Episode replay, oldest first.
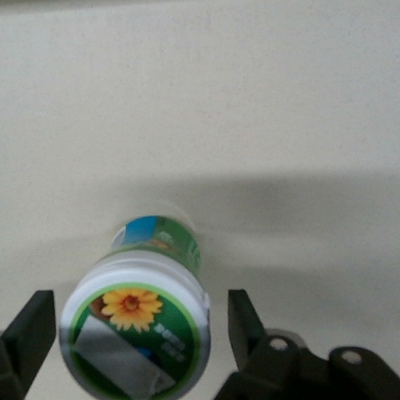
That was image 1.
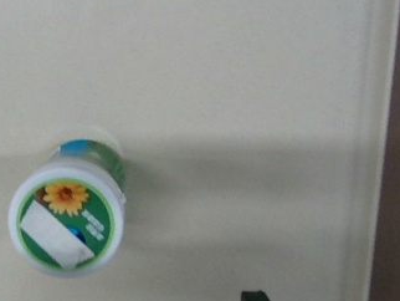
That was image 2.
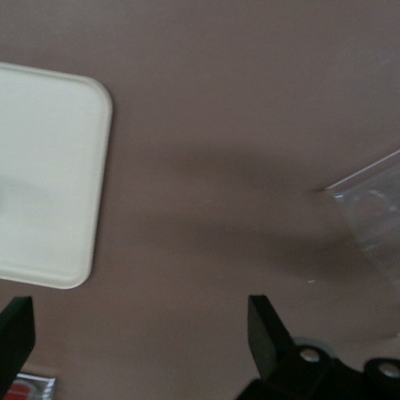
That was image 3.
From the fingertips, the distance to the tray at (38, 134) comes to 32 centimetres.
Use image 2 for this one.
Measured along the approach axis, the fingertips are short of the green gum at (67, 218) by 7 centimetres.
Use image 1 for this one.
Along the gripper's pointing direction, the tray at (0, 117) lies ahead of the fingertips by 6 centimetres.
